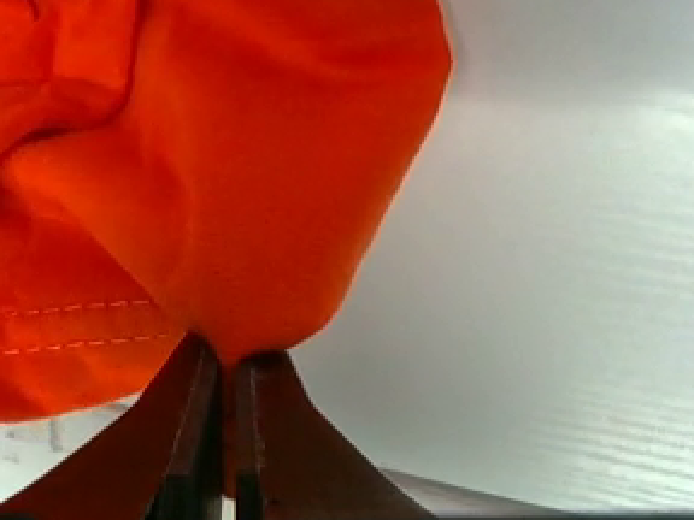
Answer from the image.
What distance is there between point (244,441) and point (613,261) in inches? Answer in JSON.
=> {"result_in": 4.6}
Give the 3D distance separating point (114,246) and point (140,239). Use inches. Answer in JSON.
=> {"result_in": 0.2}
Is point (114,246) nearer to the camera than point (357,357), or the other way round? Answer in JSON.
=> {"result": "point (114,246)"}
